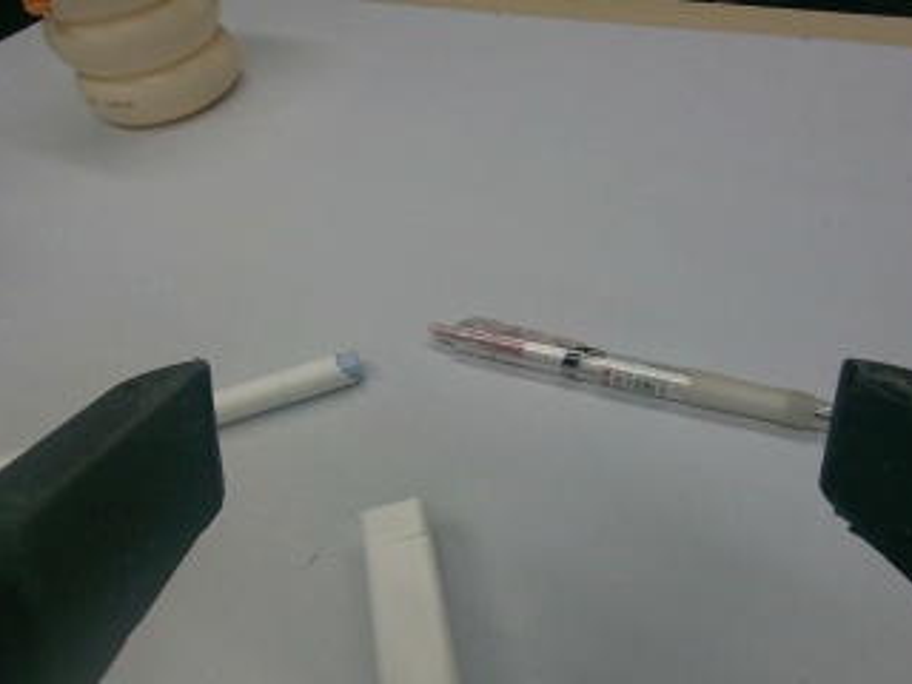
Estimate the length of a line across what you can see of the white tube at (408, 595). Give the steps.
Actual size ≈ 1.8 cm
Opposite edges: (372, 601), (440, 590)
Apparent size = √((440 − 372)² + (601 − 590)²) = 69 px
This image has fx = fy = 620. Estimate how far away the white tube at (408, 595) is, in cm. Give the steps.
Depth = focal length × actual size / apparent size = 620 × 1.8 / 69 = 16.2 cm
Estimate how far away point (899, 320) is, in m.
0.221
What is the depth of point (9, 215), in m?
0.341
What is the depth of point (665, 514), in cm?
18.5
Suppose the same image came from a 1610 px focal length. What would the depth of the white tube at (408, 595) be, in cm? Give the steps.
Depth = focal length × actual size / apparent size = 1610 × 1.8 / 69 = 42.0 cm
